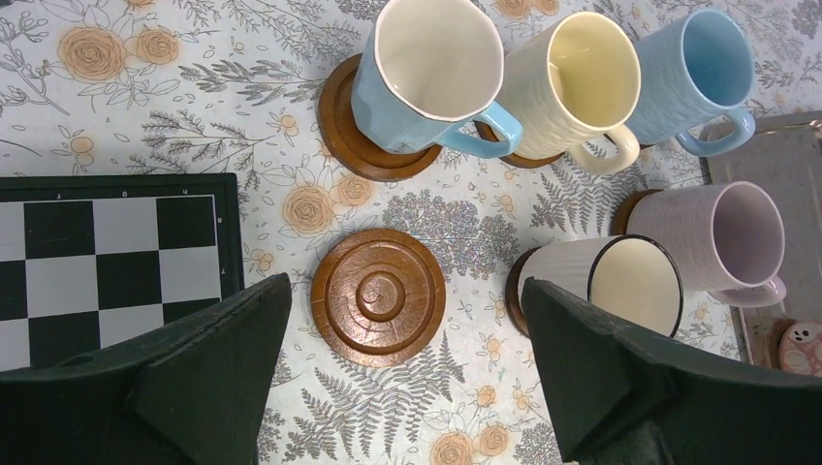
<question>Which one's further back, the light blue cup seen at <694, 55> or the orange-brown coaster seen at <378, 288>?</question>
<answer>light blue cup</answer>
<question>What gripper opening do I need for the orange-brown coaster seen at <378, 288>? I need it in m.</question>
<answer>0.11</answer>
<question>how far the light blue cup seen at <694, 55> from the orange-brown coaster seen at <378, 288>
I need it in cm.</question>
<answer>37</answer>
